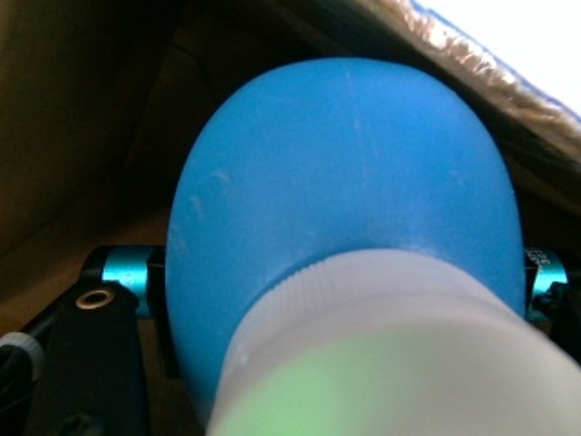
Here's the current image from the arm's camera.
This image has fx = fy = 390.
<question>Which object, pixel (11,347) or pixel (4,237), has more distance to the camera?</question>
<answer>pixel (4,237)</answer>
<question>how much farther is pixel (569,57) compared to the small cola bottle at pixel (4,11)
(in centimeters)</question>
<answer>I can't answer that: there isn't a small cola bottle in the photo.</answer>
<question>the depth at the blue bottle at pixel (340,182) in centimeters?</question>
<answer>7.1 cm</answer>
